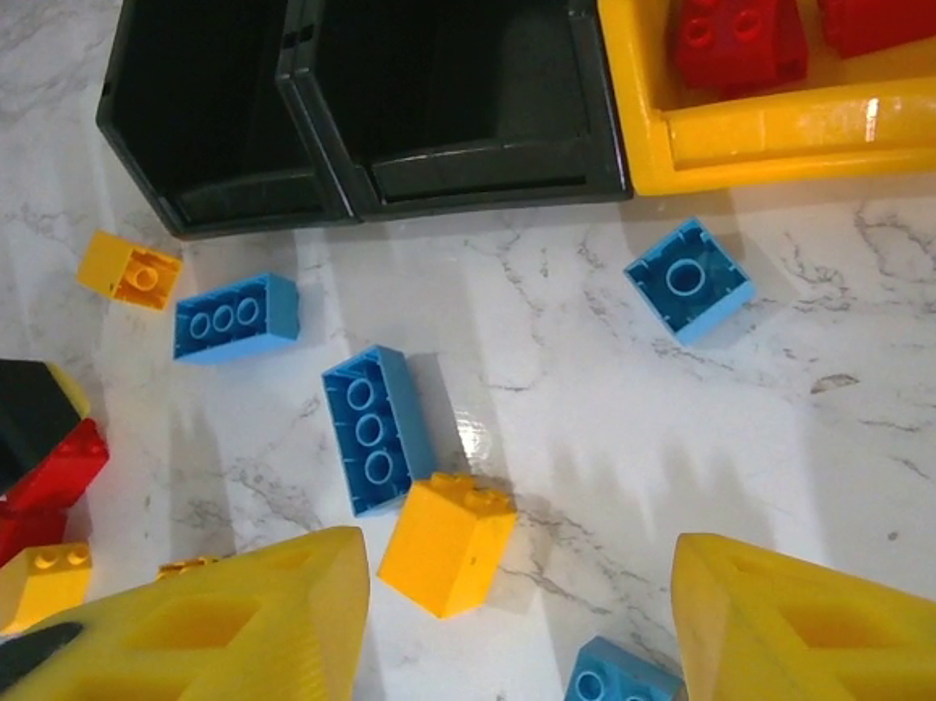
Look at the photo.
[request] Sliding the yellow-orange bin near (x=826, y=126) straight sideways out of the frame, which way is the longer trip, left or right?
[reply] left
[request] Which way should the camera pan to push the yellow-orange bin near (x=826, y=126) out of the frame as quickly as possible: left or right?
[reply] left
